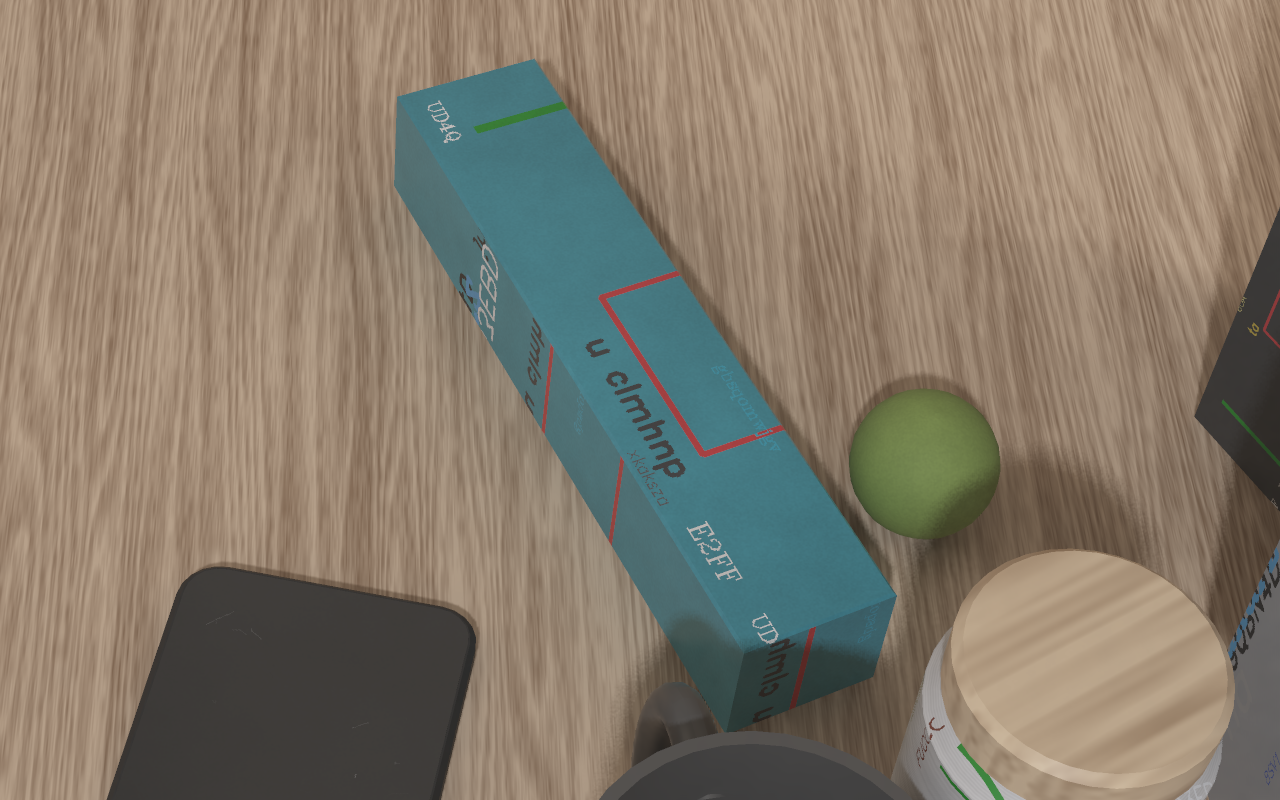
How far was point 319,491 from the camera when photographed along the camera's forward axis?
68.4 cm

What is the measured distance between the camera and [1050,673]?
0.499 metres

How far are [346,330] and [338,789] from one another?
15.3 cm

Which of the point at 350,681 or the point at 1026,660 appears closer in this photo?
the point at 1026,660

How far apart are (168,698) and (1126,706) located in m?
0.247

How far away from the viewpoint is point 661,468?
65.2 centimetres

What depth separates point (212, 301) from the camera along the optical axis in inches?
28.46

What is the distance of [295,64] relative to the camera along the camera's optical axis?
0.787 metres

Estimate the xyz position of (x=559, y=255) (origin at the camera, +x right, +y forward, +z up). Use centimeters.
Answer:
(-2.2, 69.5, 3.9)

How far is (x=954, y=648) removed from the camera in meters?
0.503

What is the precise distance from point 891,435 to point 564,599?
0.095 m

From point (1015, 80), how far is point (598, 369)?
0.213 meters

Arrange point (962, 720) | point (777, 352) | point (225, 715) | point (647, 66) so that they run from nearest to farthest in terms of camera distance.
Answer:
point (962, 720)
point (225, 715)
point (777, 352)
point (647, 66)

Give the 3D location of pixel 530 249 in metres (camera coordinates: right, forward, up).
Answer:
(-0.029, 0.696, 0.040)

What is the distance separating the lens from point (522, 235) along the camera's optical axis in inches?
27.51

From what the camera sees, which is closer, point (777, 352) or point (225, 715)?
point (225, 715)

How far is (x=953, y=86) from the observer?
809 millimetres
